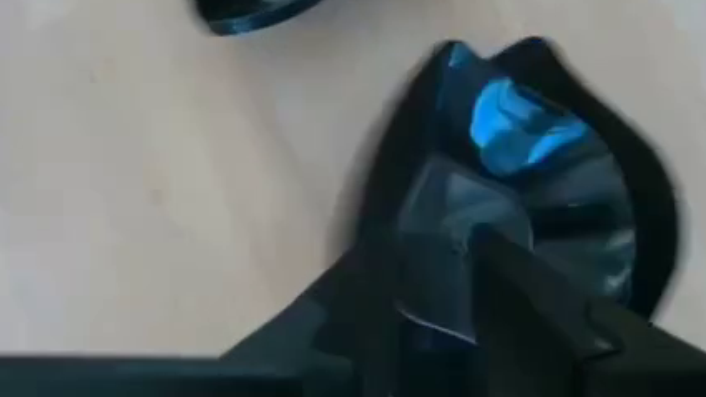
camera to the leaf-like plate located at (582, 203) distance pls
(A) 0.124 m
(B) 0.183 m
(A) 0.124 m
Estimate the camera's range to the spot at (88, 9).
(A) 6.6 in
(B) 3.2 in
(A) 6.6 in
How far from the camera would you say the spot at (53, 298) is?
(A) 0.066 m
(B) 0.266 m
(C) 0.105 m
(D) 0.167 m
(D) 0.167 m
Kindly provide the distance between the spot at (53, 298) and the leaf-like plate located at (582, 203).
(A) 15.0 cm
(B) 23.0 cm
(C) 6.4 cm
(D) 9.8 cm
(A) 15.0 cm
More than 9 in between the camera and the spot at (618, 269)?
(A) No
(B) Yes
(A) No
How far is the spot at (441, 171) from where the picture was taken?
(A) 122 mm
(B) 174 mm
(A) 122 mm
